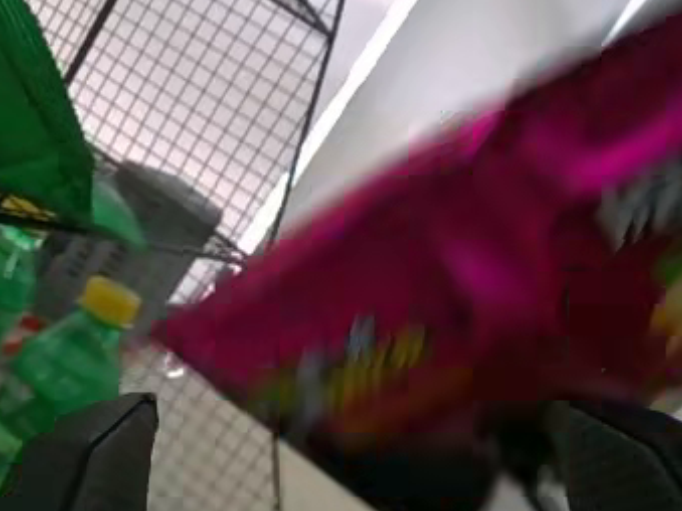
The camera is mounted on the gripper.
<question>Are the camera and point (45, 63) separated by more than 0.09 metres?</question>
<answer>Yes.</answer>
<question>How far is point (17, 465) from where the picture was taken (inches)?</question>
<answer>3.0 inches.</answer>
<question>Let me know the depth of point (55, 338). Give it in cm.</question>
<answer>39.1 centimetres.</answer>
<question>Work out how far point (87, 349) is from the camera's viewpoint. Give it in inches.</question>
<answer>15.5 inches.</answer>
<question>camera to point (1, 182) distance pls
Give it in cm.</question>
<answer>21.9 centimetres.</answer>
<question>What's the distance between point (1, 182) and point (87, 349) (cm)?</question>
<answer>19.1 centimetres.</answer>
